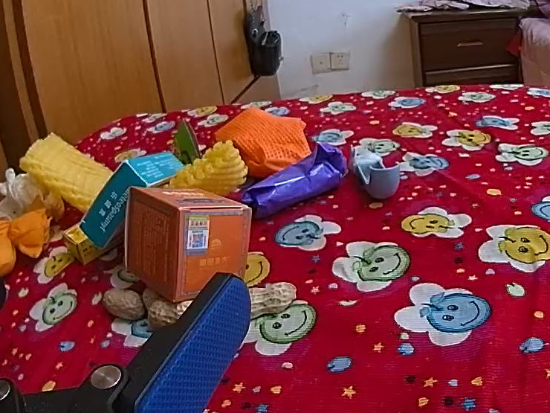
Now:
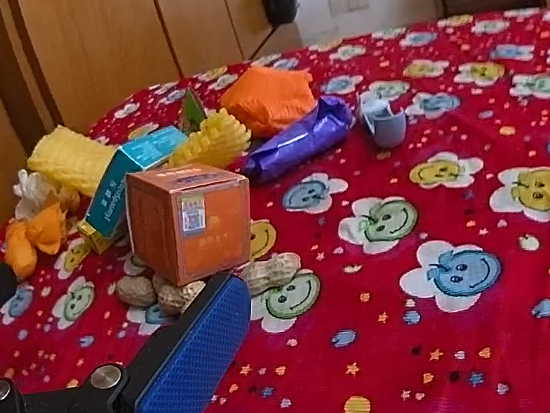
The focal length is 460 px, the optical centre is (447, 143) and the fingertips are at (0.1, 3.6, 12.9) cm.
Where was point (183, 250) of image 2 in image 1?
[185, 267]
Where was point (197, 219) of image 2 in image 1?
[201, 239]
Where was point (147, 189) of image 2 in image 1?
[153, 204]
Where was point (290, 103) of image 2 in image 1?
[286, 147]
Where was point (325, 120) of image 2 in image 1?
[321, 166]
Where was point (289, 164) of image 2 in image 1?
[284, 204]
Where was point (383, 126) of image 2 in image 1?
[378, 176]
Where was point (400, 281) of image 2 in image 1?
[395, 316]
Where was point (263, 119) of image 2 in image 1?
[258, 159]
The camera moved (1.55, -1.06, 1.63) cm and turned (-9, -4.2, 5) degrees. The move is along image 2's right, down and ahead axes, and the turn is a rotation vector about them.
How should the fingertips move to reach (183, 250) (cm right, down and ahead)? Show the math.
Same point in image 1: (185, 267)
Lens distortion: large, but it has little effect on this depth
With the camera's turn undone = (185, 267) rotated by (9, 4.2, -5) degrees = (243, 208)
Disparity in x = 243 - 183 = 60 px
Pixels from centre = 243 - 447 = -204 px
Depth = (focal length * move right - pixels from centre * move ahead) / disparity = (460 * 1.55 - (-204) * 1.63) / 60 = (713 - (-332.52)) / 60 = 1045.52 / 60 = 17.4 cm
Right of the camera: about -11.6 cm
Down from the camera: about 4.7 cm
From the fingertips = (right, down, depth) - fingertips = (-11.6, 4.7, 17.4) - (0.1, 3.6, 12.9) = (-11.7, 1.1, 4.5) cm
Between the fingers? no
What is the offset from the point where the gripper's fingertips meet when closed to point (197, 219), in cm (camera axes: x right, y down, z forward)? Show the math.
Same point in image 1: (201, 239)
Lens distortion: large, but it has little effect on this depth
With the camera's turn undone = (201, 239) rotated by (9, 4.2, -5) degrees = (253, 182)
Disparity in x = 253 - 197 = 56 px
Pixels from centre = 253 - 447 = -194 px
Depth = (focal length * move right - pixels from centre * move ahead) / disparity = (460 * 1.55 - (-194) * 1.63) / 56 = (713 - (-316.22)) / 56 = 1029.22 / 56 = 18.4 cm
Right of the camera: about -11.3 cm
Down from the camera: about 3.5 cm
From the fingertips = (right, down, depth) - fingertips = (-11.3, 3.5, 18.4) - (0.1, 3.6, 12.9) = (-11.4, -0.1, 5.5) cm
Between the fingers? no
